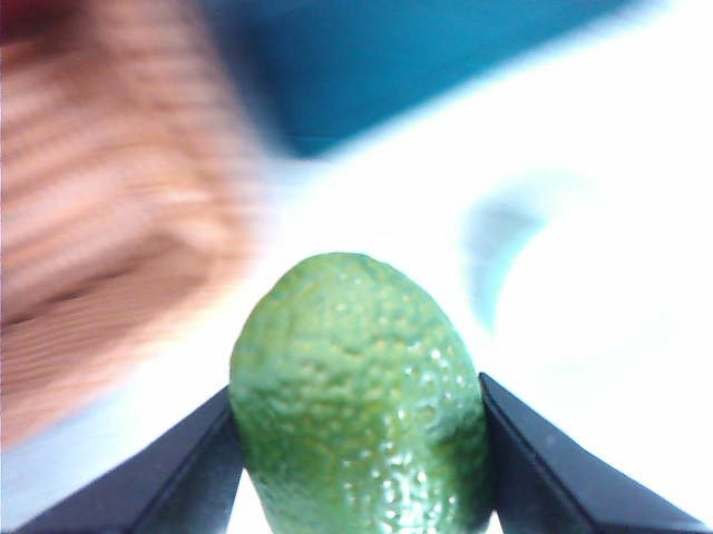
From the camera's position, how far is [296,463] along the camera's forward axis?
0.088 meters

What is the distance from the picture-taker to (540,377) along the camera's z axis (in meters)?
0.338

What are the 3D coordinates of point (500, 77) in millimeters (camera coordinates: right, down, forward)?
(79, -110, 294)

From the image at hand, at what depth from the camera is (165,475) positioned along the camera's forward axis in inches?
3.13

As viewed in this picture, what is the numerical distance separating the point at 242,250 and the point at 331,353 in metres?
0.138

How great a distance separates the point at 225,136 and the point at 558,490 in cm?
20.7

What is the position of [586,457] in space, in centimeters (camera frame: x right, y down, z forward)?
(3.6, 3.1, 8.3)

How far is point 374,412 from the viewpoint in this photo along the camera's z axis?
84 millimetres

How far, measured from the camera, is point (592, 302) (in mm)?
341

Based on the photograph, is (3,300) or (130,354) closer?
(130,354)

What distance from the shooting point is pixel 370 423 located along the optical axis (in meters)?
0.084

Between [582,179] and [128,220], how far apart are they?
0.265 metres

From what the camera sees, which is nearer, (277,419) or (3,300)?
(277,419)

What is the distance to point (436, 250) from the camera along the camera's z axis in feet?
0.988

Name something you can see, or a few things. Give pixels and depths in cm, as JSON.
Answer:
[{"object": "avocado", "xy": [362, 401], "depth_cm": 8.5}]

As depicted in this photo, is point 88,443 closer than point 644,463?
Yes

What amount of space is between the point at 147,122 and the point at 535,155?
0.218 metres

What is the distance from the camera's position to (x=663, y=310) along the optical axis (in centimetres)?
36.1
